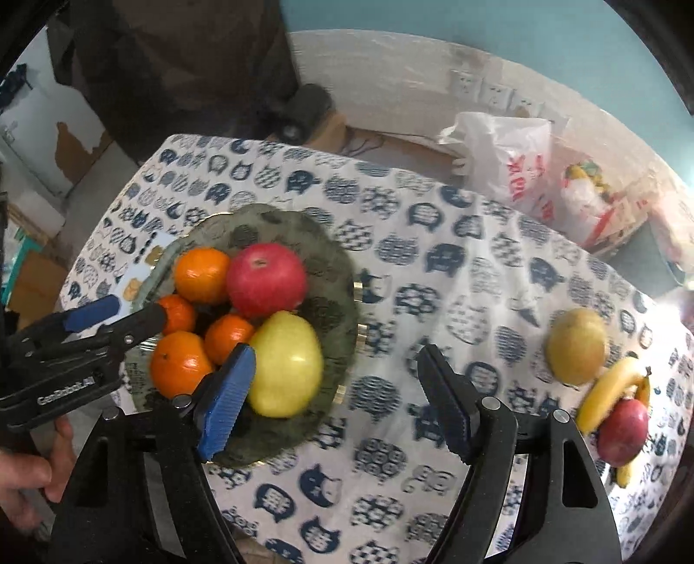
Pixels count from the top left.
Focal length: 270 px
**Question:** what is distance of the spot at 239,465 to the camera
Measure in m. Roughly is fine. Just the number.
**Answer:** 0.15

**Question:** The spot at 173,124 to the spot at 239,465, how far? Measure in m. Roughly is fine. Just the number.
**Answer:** 0.71

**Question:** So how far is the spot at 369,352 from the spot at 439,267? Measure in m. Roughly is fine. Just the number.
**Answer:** 0.10

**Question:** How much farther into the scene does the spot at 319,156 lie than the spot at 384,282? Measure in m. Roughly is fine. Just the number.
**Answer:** 0.06

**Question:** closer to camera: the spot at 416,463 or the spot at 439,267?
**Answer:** spot at 416,463

